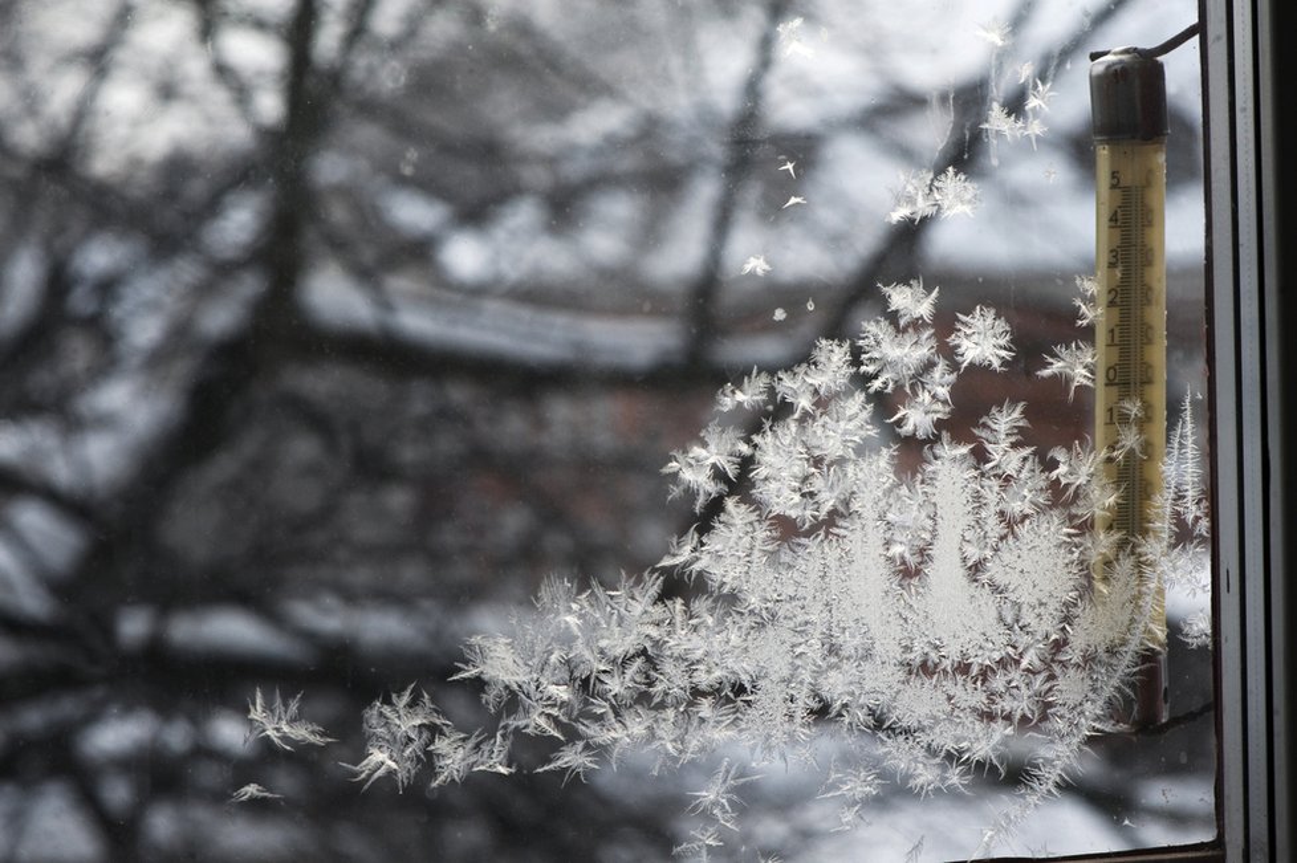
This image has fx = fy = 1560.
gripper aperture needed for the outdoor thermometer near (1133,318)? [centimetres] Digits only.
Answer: 2.0
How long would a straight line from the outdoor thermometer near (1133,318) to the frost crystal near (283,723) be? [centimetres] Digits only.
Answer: 26.7
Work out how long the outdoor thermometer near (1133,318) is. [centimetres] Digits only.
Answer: 19.7
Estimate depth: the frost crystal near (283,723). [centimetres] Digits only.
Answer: 42.1
